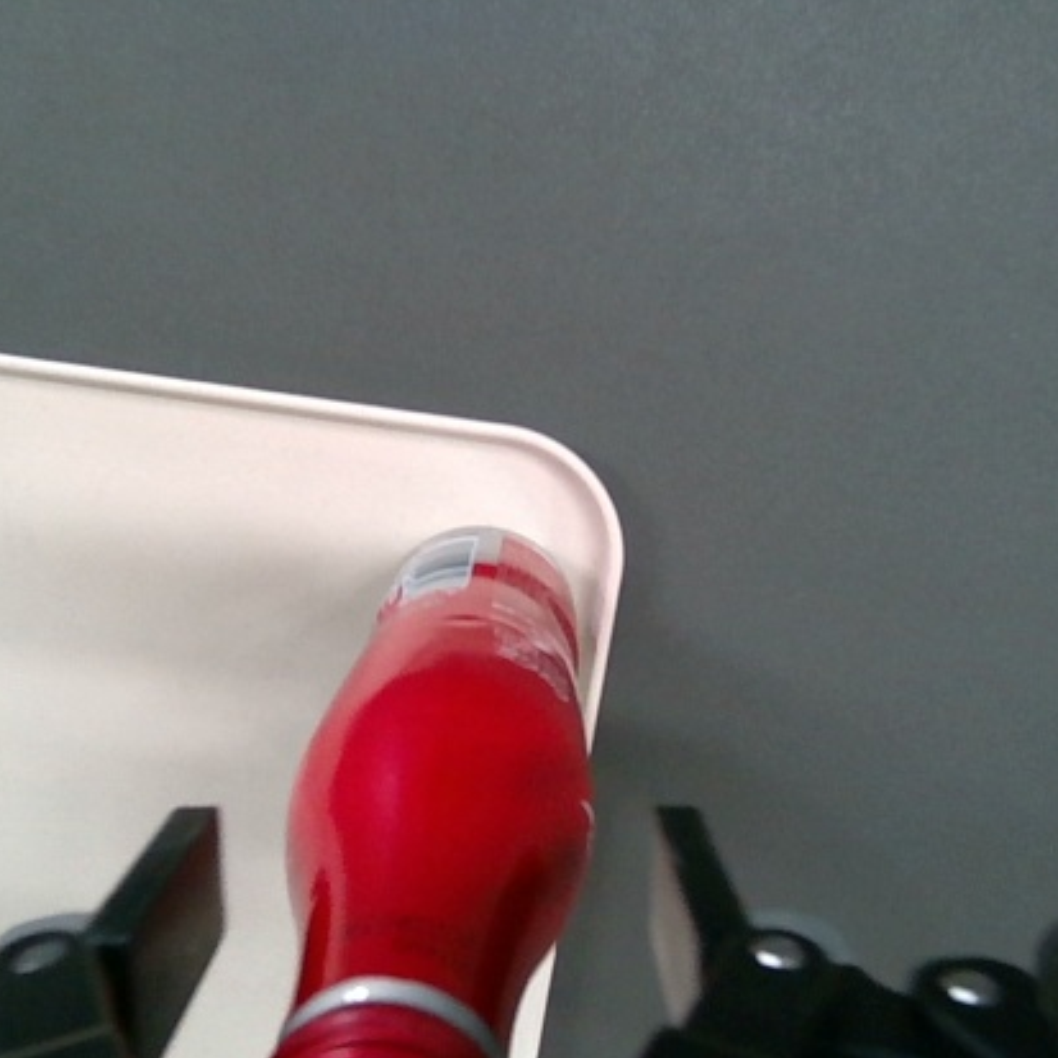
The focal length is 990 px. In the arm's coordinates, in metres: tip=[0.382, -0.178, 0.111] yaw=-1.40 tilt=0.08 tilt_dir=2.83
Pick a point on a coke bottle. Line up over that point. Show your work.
Coke bottle: at (441, 813)
Going straight down, the gripper lands at: (468, 610)
Offset right in the picture ≈ 0.007 m (measured in the arm's xy plane; from this camera angle, the point appears left of the landing spot)
Offset up in the picture ≈ 0.022 m (measured in the arm's xy plane; from this camera angle, the point appears below the landing spot)
Picture right, in the arm's axes = (cos(yaw), sin(yaw)) = (cos(-1.40), sin(-1.40)) = (0.170, -0.985)
Picture up, in the arm's axes = (-sin(yaw), cos(yaw)) = (0.985, 0.170)
Move = offset right · picture right + offset up · picture up = 0.007 · (0.170, -0.985) + 0.022 · (0.985, 0.170) = (0.023, -0.003) m
Goal = tip + move = (0.382, -0.178) + (0.023, -0.003) = (0.405, -0.181) m
Length of the move = √(0.023² + (-0.003)²) = 0.023 m
Already lined up (within 0.02 m)? 0.023 ≥ 0.02, so no
